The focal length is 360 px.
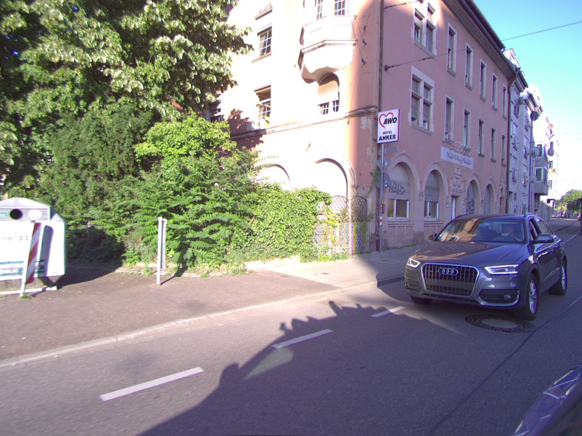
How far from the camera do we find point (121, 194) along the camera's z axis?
912 cm

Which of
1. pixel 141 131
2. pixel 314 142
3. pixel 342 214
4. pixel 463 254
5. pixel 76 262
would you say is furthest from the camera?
pixel 314 142

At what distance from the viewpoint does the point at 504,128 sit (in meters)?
27.8

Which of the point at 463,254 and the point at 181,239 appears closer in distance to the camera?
the point at 463,254

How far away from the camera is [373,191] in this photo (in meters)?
13.7

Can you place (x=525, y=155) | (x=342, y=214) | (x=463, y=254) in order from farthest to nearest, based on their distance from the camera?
(x=525, y=155) > (x=342, y=214) > (x=463, y=254)

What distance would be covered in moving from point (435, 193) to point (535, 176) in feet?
81.0

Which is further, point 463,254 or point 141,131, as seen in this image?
point 141,131

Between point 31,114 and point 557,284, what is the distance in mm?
13003

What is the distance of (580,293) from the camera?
24.4ft

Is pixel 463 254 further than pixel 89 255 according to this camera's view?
No

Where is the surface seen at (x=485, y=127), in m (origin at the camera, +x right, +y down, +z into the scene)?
(12.55, -5.66, 24.34)

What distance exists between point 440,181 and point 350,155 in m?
7.44

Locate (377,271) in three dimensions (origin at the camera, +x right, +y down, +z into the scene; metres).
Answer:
(2.21, 1.33, 9.51)

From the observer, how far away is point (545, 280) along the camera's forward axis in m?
5.93

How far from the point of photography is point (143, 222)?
841 centimetres

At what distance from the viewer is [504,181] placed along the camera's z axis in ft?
91.9

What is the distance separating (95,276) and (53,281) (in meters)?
1.18

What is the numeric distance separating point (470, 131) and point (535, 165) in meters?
25.5

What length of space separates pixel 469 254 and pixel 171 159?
22.2 ft

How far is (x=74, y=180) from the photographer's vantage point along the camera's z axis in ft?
30.0

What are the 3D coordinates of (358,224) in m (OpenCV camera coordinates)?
(2.38, 0.23, 13.02)

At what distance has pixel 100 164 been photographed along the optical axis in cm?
913
